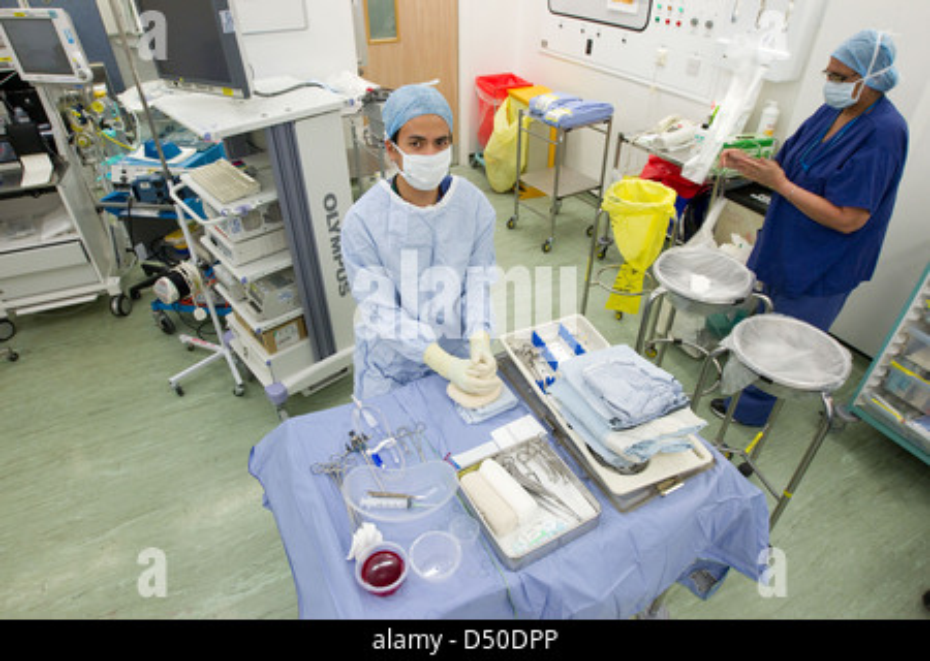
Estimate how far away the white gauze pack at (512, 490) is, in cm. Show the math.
Opposite edges: (485, 460), (533, 517)
Actual span ≈ 17.0 cm
Apparent span = √((533 - 485)² + (517 - 460)²) = 75 px
Focal length ≈ 550 px
Distance from the camera = focal length × actual span / apparent span = 550 × 17.0 / 75 = 124.7 cm
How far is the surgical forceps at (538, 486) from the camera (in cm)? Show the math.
Opposite edges: (502, 457), (580, 520)
Actual span ≈ 23.5 cm
Apparent span = √((580 - 502)² + (520 - 457)²) = 100 px
Distance from the camera = focal length × actual span / apparent span = 550 × 23.5 / 100 = 129.2 cm
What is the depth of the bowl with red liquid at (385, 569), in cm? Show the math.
Opposite edges: (382, 541), (382, 596)
Actual span ≈ 11.3 cm
Apparent span = 596 - 541 = 55 px
Distance from the camera = focal length × actual span / apparent span = 550 × 11.3 / 55 = 113.0 cm
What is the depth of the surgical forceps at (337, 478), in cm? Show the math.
Opposite edges: (314, 464), (358, 526)
Actual span ≈ 18.9 cm
Apparent span = √((358 - 314)² + (526 - 464)²) = 76 px
Distance from the camera = focal length × actual span / apparent span = 550 × 18.9 / 76 = 136.8 cm
